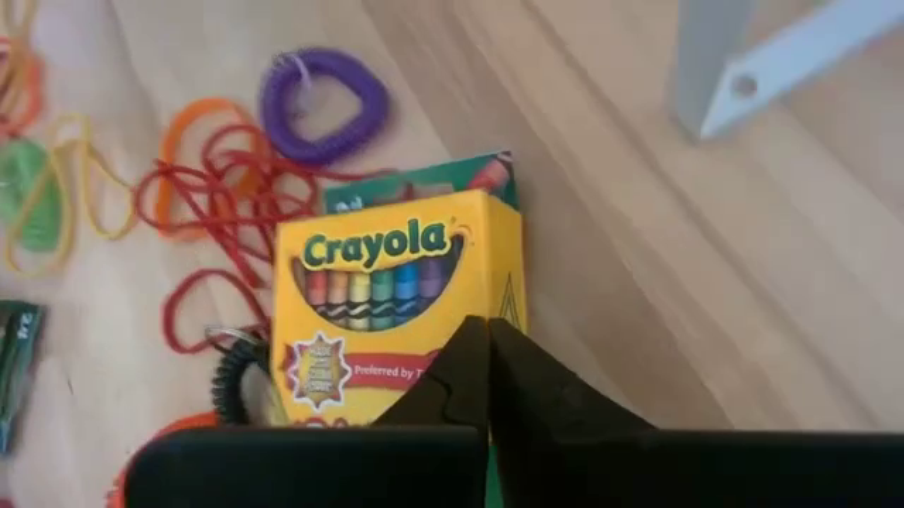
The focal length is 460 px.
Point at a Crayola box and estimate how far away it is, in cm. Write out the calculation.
Position in the image: (390, 268)
Endpoints: (273, 332), (523, 288)
Apparent size = √((523 - 273)² + (332 - 288)²) = 254 px
True size ≈ 7.5 cm
Depth = focal length × true size / apparent size = 460 × 7.5 / 254 = 13.6 cm
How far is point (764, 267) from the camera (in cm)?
12.2
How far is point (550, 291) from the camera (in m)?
0.140
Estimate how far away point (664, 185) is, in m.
0.134
